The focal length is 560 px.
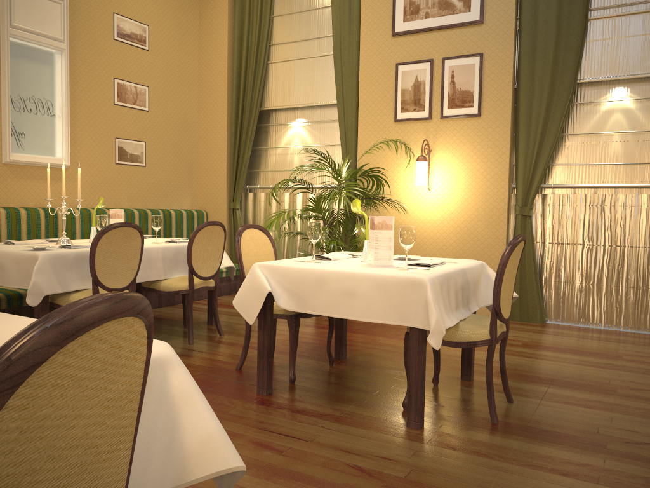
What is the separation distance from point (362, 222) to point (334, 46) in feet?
6.74

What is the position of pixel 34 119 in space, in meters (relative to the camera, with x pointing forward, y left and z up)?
(5.52, 2.85, 1.22)

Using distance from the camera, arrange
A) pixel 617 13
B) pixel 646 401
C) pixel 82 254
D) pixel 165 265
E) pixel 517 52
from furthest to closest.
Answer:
pixel 517 52 > pixel 617 13 > pixel 165 265 > pixel 82 254 > pixel 646 401

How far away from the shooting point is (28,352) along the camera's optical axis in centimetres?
57

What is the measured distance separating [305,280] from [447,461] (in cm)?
112

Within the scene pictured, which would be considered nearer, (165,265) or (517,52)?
(165,265)

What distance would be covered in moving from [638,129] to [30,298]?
513cm

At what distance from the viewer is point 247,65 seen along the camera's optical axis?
7036 mm

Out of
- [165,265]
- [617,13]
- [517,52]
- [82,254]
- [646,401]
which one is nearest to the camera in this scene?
[646,401]

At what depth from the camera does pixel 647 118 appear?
5.08m

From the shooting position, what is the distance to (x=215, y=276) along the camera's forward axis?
4.61m

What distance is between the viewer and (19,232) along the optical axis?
5.18 m

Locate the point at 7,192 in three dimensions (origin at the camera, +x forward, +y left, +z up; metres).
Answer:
(5.25, 2.96, 0.48)

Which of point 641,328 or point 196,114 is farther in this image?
point 196,114

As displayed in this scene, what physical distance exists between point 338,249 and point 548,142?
2225 millimetres

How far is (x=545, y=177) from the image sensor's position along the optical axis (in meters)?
5.53

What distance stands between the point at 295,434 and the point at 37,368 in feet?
7.29

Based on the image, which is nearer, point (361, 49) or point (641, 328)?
point (641, 328)

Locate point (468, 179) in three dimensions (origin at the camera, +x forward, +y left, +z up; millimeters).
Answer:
(5680, -1451, 650)

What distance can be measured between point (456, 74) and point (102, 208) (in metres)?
3.97

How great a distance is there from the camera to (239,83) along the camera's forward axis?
7089mm

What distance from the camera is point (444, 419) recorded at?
288cm

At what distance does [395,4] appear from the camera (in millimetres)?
5963
